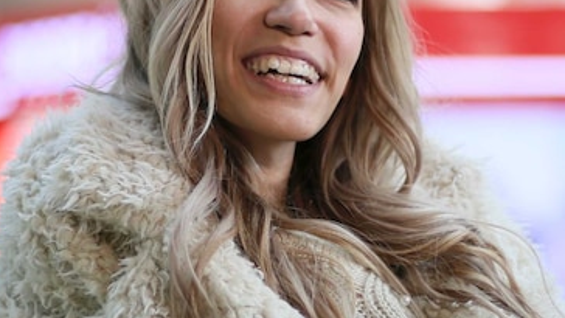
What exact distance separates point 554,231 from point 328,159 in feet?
26.0

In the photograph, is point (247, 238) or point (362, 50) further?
point (362, 50)

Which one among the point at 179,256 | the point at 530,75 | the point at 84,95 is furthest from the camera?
the point at 530,75

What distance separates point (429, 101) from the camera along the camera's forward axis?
2.20 meters

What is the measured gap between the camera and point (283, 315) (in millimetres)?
1483

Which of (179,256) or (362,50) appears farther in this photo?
(362,50)

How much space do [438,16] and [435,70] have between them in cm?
53

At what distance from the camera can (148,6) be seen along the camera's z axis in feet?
6.02

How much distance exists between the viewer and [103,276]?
4.95 feet

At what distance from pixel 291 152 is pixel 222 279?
0.46 metres

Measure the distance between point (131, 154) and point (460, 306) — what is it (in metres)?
0.48

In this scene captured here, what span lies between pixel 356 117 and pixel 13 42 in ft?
27.6

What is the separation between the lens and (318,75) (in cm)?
184

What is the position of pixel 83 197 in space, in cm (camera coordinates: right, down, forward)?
(-21, 4, 151)

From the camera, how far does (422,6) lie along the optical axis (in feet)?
30.9

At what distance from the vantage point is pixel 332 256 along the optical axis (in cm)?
175

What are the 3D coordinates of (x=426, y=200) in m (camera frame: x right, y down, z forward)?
(0.21, 0.06, 1.97)

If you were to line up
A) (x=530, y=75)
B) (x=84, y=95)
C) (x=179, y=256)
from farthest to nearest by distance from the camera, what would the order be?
(x=530, y=75) → (x=84, y=95) → (x=179, y=256)

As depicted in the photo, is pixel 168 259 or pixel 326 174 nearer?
pixel 168 259

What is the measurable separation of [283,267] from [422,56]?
0.83m

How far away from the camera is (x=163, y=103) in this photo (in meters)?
1.69

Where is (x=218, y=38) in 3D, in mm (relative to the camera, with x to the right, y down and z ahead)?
(-81, -152, 1766)

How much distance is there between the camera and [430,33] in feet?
30.7
